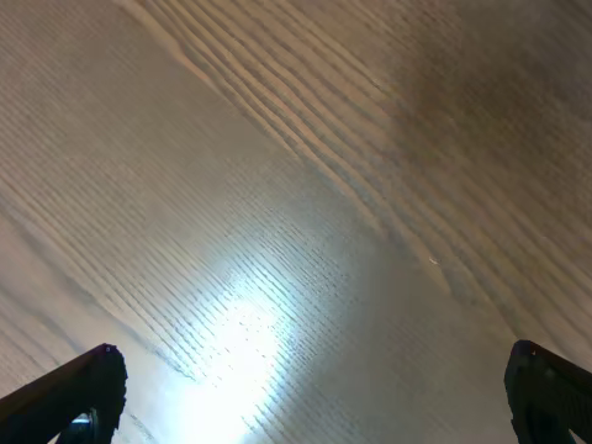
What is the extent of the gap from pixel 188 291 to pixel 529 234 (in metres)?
0.249

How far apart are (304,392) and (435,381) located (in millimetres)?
97

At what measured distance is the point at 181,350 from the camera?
315 millimetres

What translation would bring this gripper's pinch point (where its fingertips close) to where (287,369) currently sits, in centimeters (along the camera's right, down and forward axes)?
(-0.7, 7.7, 20.6)

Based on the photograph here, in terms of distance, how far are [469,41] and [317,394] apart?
0.271 metres

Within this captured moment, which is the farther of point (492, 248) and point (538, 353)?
point (492, 248)

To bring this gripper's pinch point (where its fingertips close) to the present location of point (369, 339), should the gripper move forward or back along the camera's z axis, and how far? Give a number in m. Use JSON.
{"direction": "forward", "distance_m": 0.193}

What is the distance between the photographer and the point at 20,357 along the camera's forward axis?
0.342 meters

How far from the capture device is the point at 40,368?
0.339m

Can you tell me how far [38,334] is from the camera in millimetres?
337

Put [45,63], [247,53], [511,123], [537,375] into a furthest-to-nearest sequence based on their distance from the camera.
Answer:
[45,63], [247,53], [511,123], [537,375]

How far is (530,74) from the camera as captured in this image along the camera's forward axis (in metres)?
0.257

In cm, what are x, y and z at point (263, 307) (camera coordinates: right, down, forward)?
(-2.4, 6.4, 30.1)

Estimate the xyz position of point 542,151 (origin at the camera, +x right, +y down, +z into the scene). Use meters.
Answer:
(0.163, -0.047, 0.259)

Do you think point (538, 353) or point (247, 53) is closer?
point (538, 353)

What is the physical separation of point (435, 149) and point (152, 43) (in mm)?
222

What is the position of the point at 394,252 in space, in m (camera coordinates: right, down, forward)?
(0.069, 0.021, 0.281)

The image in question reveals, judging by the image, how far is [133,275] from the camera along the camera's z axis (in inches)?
12.49

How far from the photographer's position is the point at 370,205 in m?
0.282

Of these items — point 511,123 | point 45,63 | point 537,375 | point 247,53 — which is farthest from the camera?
point 45,63

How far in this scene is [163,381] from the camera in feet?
1.049

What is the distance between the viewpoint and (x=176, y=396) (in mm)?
319

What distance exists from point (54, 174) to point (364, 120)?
0.246m

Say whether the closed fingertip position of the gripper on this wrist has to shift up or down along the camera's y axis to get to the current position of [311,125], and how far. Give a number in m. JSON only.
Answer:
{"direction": "up", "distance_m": 0.103}

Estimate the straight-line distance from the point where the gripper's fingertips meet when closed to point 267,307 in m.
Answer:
0.208

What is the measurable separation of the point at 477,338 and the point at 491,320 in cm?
1.6
